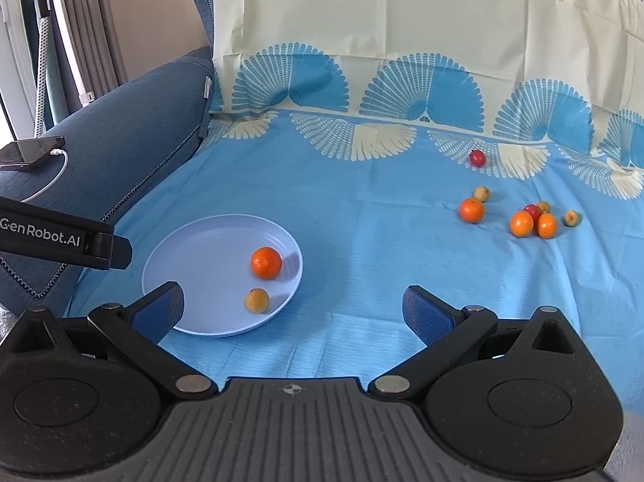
Q1. In terms of width, is the orange @ column 266, row 263 larger than 7 centimeters? (Y/N)
A1. N

Q2. Would carrying the red fruit @ column 476, row 156 to the yellowish fruit @ column 258, row 300 move it farther from the camera or closer to the camera?
A2. Closer

Q3. Toward the yellowish fruit @ column 258, row 300: must the red fruit @ column 476, row 156 shift left or right in the frame?
A3. Left

Q4. I need the red fruit @ column 476, row 156 at the orange @ column 266, row 263. Do I move it left or right in the picture?
A4. Left

Q5. which way does the orange @ column 266, row 263 move in the image to get to the red fruit @ column 476, row 156, up or down?
A5. Up

Q6. Does the yellowish fruit @ column 258, row 300 need to move down or up in the image so that it reaches the red fruit @ column 476, row 156?
A6. Up

